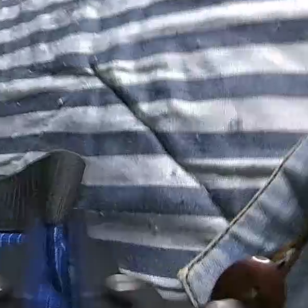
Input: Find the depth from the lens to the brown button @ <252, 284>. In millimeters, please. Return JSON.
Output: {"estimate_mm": 80}
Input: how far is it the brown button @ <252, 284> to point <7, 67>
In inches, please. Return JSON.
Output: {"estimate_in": 6.8}
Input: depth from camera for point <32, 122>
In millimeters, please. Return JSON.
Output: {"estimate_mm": 151}
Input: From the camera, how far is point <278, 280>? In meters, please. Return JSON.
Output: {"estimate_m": 0.077}
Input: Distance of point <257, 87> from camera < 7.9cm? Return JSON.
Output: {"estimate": false}
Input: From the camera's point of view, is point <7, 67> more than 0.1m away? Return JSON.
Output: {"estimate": true}
